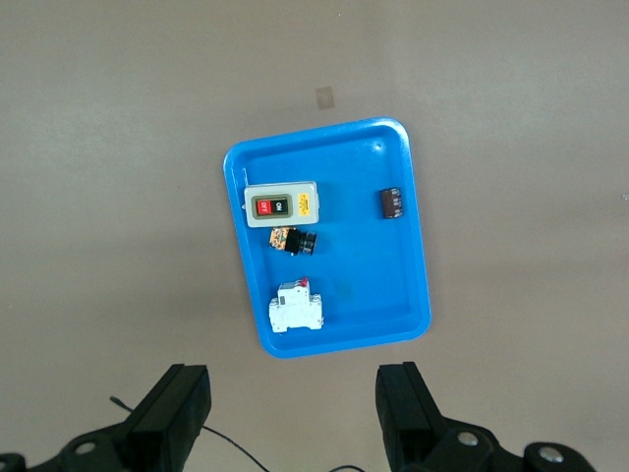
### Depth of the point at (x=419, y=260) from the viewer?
Close to 55.9 cm.

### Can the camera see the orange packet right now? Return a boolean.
False

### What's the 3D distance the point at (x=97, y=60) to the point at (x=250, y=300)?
~41.7 cm

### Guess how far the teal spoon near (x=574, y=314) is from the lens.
I can't tell, because I don't see any teal spoon.

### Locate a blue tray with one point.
(x=413, y=246)

